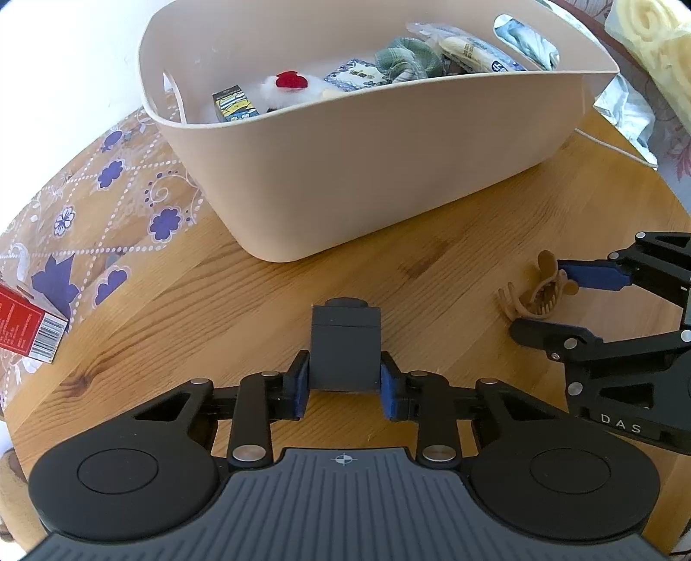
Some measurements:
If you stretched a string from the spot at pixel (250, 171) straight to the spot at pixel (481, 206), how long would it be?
I get 19.0 cm.
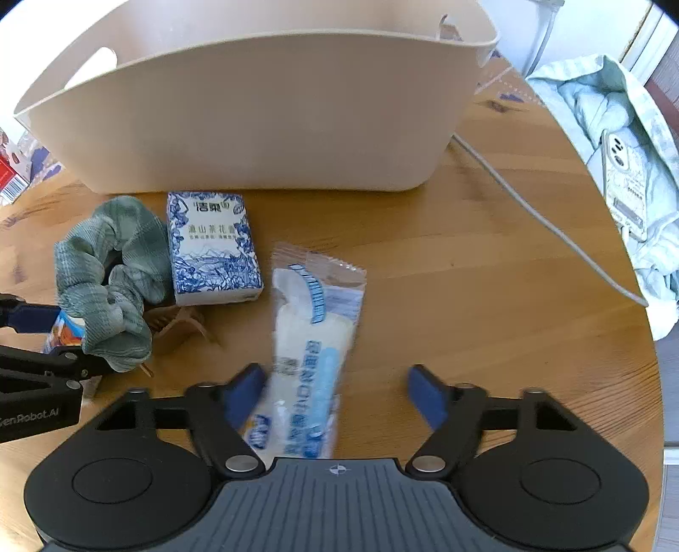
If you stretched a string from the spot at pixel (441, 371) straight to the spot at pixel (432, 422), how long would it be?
I get 5.1 cm.
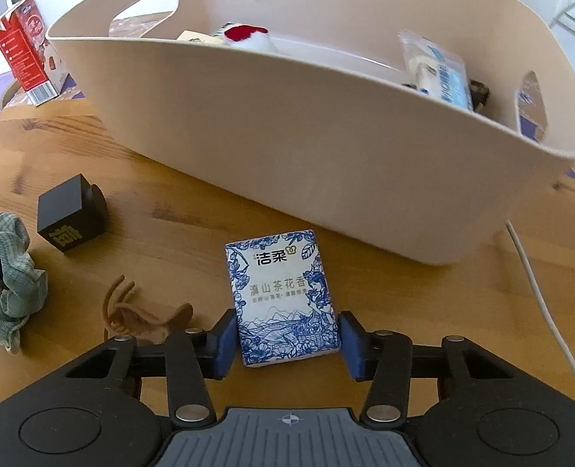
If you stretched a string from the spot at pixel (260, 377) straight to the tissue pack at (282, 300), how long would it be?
I get 5.6 cm.
